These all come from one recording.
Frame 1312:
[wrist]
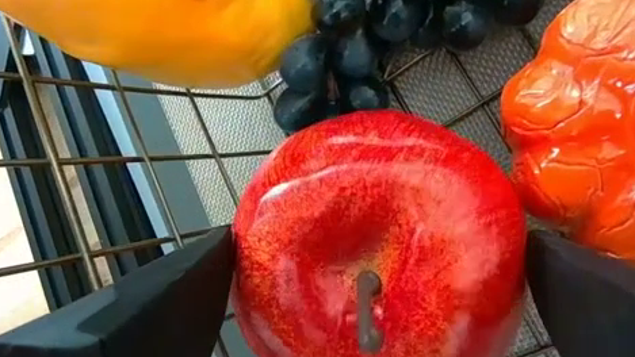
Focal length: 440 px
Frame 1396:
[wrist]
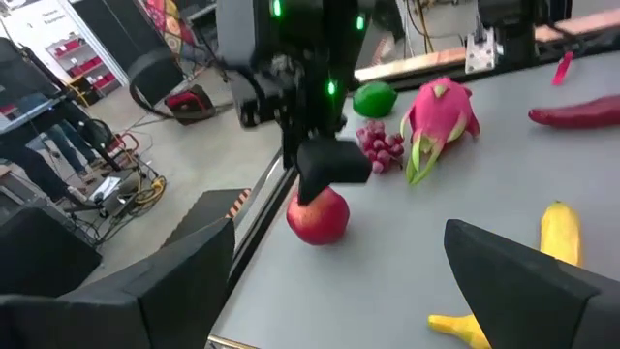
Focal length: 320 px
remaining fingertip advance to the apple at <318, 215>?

That'd be 256 mm.

